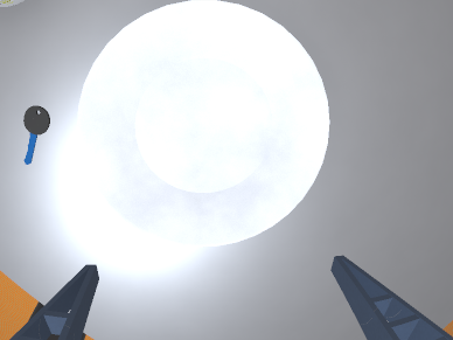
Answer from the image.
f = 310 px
[request] the move, not forward, that aims the claw at the key at pixel (35, 127)?
[reply] left 5.7 in and up 0.4 in
[request] Pick whichever of the plate at pixel (203, 123) and pixel (410, 46) is closer to the fingertips.
[reply] the plate at pixel (203, 123)
[request] Give me the fingertip distance to pixel (204, 59).
[reply] 7.0 in
[request] Along the approach direction, how far is the key at pixel (35, 127) past the fingertips?
[reply] 6.6 in
